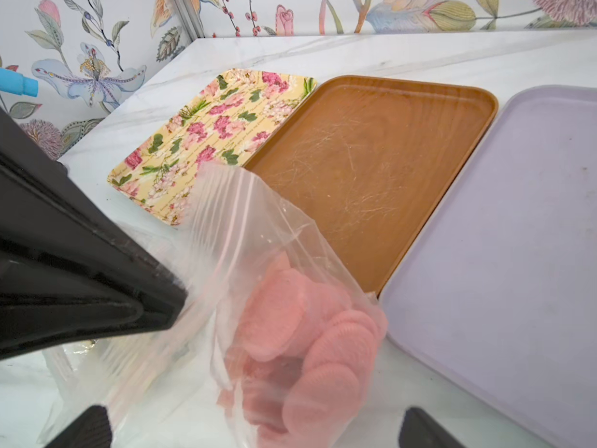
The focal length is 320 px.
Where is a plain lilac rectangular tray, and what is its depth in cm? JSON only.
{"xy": [557, 293], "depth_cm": 22.8}
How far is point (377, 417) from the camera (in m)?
0.224
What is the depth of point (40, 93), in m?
0.641
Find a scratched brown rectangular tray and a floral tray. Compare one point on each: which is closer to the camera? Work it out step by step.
Scratched brown rectangular tray: pixel (363, 158), depth ≈ 36.9 cm
Floral tray: pixel (238, 109), depth ≈ 52.0 cm
Depths: 36.9 < 52.0
Closer to the camera: scratched brown rectangular tray
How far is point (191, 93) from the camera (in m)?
0.619
